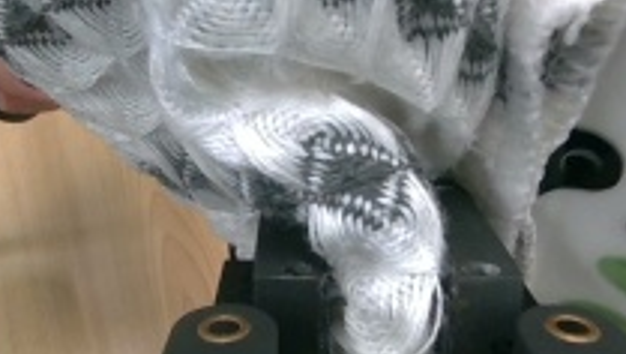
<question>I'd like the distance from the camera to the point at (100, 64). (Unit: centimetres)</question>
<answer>Roughly 8.6 centimetres from the viewpoint.</answer>
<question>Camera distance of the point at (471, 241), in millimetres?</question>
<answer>I'd estimate 82 millimetres.</answer>
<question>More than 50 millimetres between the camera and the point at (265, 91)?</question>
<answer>Yes.</answer>
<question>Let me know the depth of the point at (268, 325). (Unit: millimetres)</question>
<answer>Its depth is about 71 millimetres.</answer>
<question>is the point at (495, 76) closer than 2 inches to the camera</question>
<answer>No.</answer>
